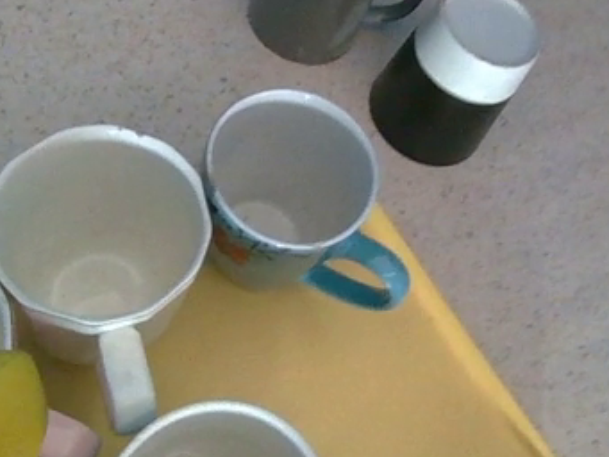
**Question:** To approach the white mug at (99, 229) from the side away from the blue-handled mug at (290, 161), do I come in from the left or right, in the camera view? Format: JSON
**Answer:** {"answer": "left"}

**Question:** From which side should air be blown at the white mug at (99, 229) to move it away from the photo's middle, right or left? Format: JSON
**Answer:** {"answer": "right"}

**Question:** Looking through the wrist camera, on which side of the gripper would you not find the blue-handled mug at (290, 161): right or left? Format: JSON
**Answer:** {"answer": "right"}

